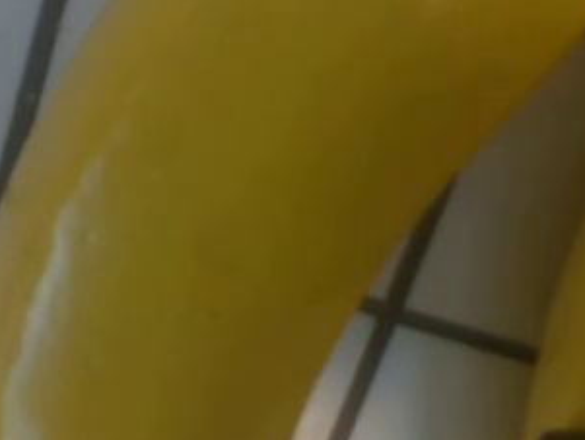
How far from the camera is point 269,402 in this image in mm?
110

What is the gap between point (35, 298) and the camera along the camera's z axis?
10.5cm

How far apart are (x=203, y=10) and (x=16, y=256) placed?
0.028 meters

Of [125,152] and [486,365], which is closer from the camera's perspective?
[125,152]

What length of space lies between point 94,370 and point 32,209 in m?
0.015

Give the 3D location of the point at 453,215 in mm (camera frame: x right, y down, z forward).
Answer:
(20, -1, 146)

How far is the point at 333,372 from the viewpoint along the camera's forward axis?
152mm

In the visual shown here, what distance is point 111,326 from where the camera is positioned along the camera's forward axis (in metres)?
0.104

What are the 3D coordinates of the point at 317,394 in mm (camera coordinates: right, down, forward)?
(3, 23, 153)

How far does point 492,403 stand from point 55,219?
0.238 ft

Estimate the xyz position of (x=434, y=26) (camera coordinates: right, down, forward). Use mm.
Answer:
(11, -15, 96)

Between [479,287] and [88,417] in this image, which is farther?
[479,287]

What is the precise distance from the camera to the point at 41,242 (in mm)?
105

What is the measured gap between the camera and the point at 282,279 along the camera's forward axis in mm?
104

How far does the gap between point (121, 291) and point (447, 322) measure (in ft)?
0.192

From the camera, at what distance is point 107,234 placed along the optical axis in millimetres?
102

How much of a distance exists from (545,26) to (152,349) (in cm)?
4.4

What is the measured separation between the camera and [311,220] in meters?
0.102

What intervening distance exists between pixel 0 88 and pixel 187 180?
0.046 metres

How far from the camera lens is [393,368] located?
0.152 m
